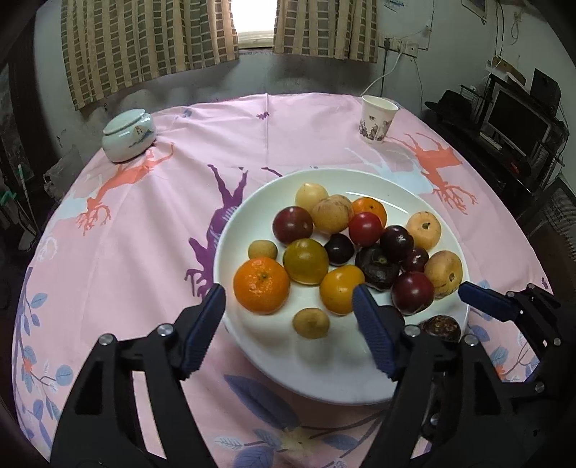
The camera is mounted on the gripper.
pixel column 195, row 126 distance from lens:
423 mm
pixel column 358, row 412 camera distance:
127 mm
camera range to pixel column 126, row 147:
344 mm
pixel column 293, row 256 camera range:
183 mm
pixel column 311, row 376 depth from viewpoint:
141 mm
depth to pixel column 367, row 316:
94 mm
